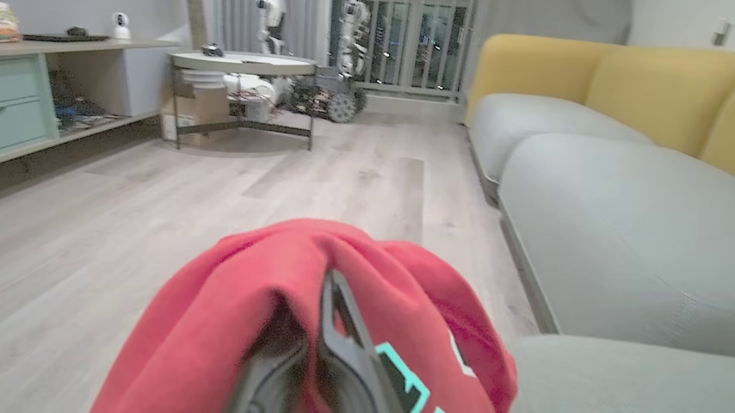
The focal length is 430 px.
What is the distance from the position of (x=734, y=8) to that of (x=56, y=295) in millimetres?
2898

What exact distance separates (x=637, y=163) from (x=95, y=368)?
55.15 inches

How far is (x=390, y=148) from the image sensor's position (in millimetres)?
2669

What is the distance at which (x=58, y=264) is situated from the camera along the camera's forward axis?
1093mm

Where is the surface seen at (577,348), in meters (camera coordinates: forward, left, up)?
(0.497, -0.227, -0.155)

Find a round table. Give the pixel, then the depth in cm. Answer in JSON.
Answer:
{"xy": [241, 64], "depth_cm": 196.7}

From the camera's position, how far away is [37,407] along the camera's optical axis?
68.4 cm

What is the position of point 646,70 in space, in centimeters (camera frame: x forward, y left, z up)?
(208.8, -123.7, 60.4)

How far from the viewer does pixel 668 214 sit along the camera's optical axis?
2.934 feet

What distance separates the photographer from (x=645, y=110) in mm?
2041

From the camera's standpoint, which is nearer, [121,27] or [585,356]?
[585,356]

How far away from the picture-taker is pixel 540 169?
4.432 feet

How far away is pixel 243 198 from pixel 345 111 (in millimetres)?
1768

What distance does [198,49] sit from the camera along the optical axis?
8.821 feet

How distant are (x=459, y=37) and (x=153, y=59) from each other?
2562 millimetres

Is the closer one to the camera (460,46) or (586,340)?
(586,340)

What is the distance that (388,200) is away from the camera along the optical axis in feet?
6.032

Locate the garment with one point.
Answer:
(206,371)

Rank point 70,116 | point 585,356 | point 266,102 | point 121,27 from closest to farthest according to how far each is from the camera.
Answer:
point 585,356
point 70,116
point 121,27
point 266,102
